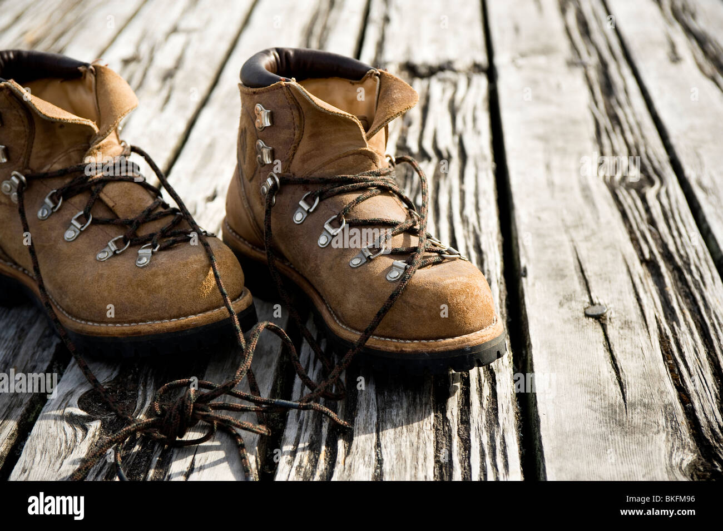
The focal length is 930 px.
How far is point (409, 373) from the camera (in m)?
0.73
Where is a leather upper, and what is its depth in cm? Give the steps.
Location: (346, 154)
Edge pixels: (243, 82), (436, 338)
Apparent size = sqrt((436 - 243)^2 + (338 - 82)^2) = 321 px
Real size: about 27.3 cm
Distance = focal length * real size / apparent size = 930 * 27.3 / 321 = 79.1 cm
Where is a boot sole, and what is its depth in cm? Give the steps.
Location: (342, 343)
Edge pixels: (223, 239), (485, 365)
Apparent size = sqrt((485 - 223)^2 + (365 - 239)^2) = 291 px
Real size: about 23.3 cm
Distance = focal length * real size / apparent size = 930 * 23.3 / 291 = 74.5 cm
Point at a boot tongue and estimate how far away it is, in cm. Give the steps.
Location: (110, 142)
Edge pixels: (105, 67), (125, 217)
Apparent size = sqrt((125 - 105)^2 + (217 - 67)^2) = 151 px
Real size: about 13.4 cm
Distance = focal length * real size / apparent size = 930 * 13.4 / 151 = 82.5 cm
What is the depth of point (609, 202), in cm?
100.2
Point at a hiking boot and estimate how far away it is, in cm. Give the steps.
Location: (334, 209)
Edge pixels: (252, 57), (445, 369)
Apparent size = sqrt((445 - 252)^2 + (369 - 57)^2) = 367 px
Real size: about 31.3 cm
Distance = focal length * real size / apparent size = 930 * 31.3 / 367 = 79.3 cm
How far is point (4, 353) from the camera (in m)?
0.81
